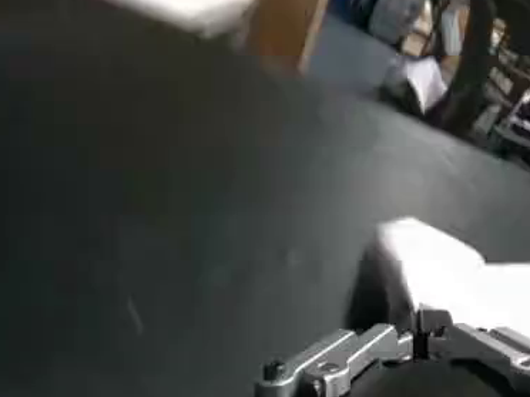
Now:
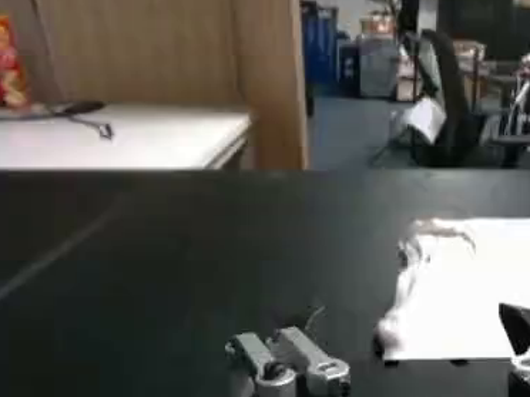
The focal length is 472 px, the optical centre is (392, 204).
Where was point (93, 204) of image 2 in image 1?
[24, 3]
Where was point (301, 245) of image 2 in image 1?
[286, 170]
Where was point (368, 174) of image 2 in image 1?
[380, 114]
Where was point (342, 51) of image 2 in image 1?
out of view
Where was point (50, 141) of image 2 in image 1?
out of view
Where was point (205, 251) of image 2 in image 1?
[158, 128]
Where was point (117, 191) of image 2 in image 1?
[65, 3]
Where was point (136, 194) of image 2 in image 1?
[89, 17]
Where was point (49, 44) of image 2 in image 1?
out of view
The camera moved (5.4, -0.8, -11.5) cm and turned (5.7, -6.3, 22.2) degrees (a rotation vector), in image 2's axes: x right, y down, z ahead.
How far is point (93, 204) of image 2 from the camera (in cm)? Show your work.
In image 1: (24, 3)
Lens distortion: small
Corrected for the turn = (24, 3) rotated by (-5.7, 6.3, -22.2) degrees = (73, 196)
Shift in x = 73 - 93 = -20 px
Pixels from centre = 73 - 392 = -319 px
Depth = (focal length * move right - pixels from centre * move ahead) / shift = (472 * 5.4 - (-319) * (-11.5)) / (-20) = (2548.8 - 3668.5) / (-20) = -1119.7 / (-20) = 56.0 cm
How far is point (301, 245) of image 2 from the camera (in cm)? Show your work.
In image 1: (286, 170)
Lens distortion: small
Corrected for the turn = (286, 170) rotated by (-5.7, 6.3, -22.2) degrees = (342, 248)
Shift in x = 342 - 301 = 41 px
Pixels from centre = 342 - 392 = -50 px
Depth = (focal length * move right - pixels from centre * move ahead) / shift = (472 * 5.4 - (-50) * (-11.5)) / 41 = (2548.8 - 575) / 41 = 1973.8 / 41 = 48.1 cm
